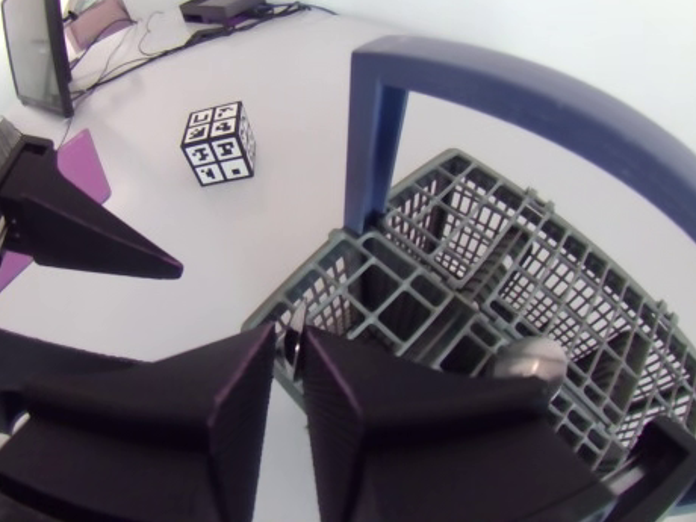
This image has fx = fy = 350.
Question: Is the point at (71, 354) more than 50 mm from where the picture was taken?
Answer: Yes.

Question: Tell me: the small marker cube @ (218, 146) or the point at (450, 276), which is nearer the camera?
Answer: The point at (450, 276).

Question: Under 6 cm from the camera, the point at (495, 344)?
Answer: No.

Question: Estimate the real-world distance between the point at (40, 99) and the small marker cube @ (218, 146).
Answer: 67.1 cm.

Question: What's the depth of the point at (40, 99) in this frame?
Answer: 49.3 cm.

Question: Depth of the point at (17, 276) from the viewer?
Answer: 28.7 cm.

